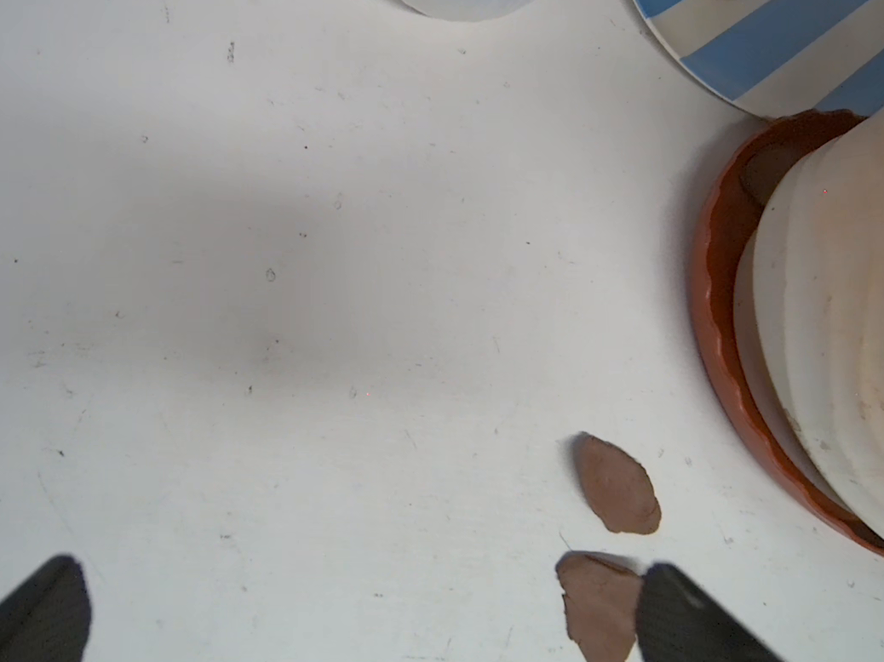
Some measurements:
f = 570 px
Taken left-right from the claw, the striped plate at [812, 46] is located 0.27 m to the right.
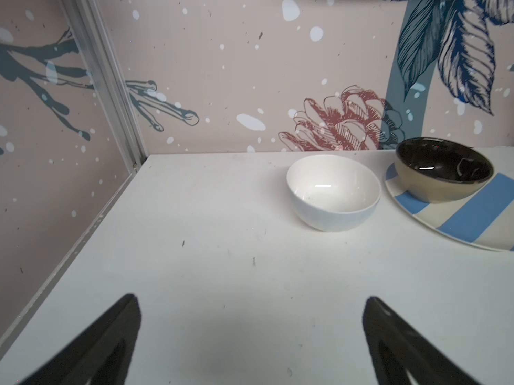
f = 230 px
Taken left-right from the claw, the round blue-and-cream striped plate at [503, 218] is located 0.34 m to the right.
